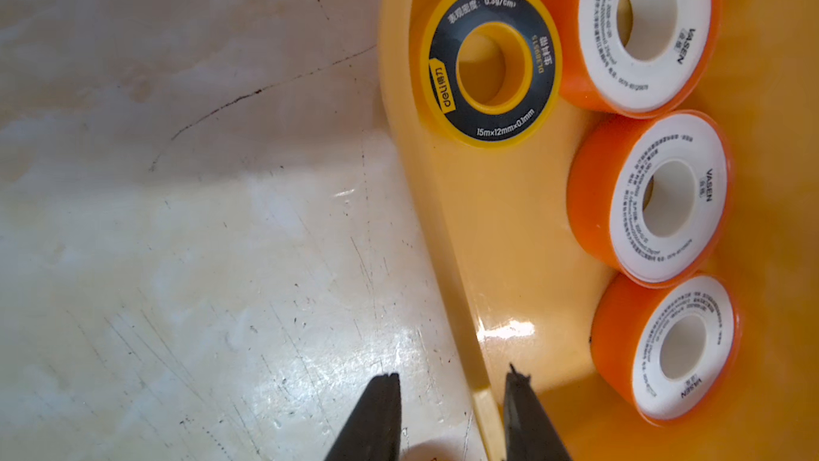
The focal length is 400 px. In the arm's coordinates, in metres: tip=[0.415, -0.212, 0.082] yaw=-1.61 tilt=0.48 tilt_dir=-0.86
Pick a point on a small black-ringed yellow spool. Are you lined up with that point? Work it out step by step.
Small black-ringed yellow spool: pixel (489, 50)
Where the gripper would land: (382, 289)
Gap right in the picture ≈ 0.042 m
Gap up in the picture ≈ 0.085 m
Picture right, in the arm's axes = (cos(yaw), sin(yaw)) = (cos(-1.61), sin(-1.61)) = (-0.039, -0.999)
Picture up, in the arm's axes = (-sin(yaw), cos(yaw)) = (0.999, -0.039)
Move = gap right × picture right + gap up × picture up = 0.042 × (-0.039, -0.999) + 0.085 × (0.999, -0.039) = (0.083, -0.045) m
New position = tip + move = (0.415, -0.212) + (0.083, -0.045) = (0.498, -0.257) m
Distance to move = √(0.083² + (-0.045)²) = 0.094 m
Lined up (within 0.02 m)? 0.094 ≥ 0.02, so no
